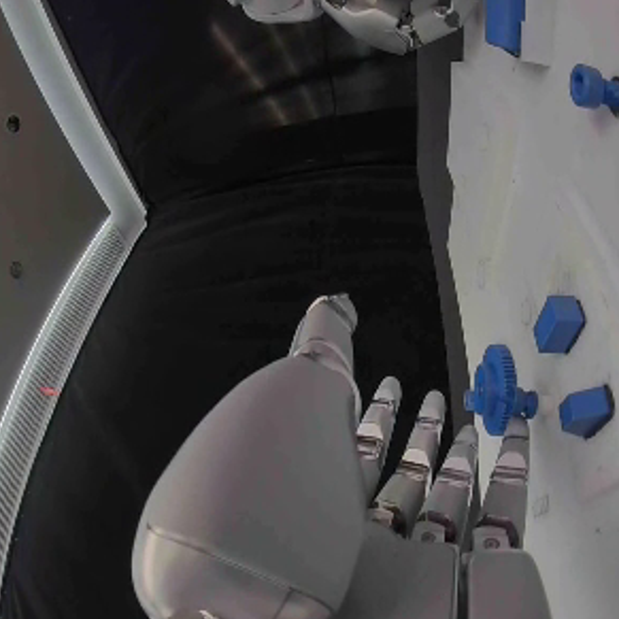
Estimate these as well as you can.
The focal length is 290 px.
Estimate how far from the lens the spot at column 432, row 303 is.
around 72.1cm
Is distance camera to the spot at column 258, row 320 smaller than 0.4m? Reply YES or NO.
NO
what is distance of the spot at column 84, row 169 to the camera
around 115.3cm
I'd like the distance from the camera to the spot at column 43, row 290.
around 99.4cm
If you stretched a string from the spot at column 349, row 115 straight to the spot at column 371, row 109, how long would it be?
around 9.6cm
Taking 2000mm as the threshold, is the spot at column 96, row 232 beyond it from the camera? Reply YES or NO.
NO
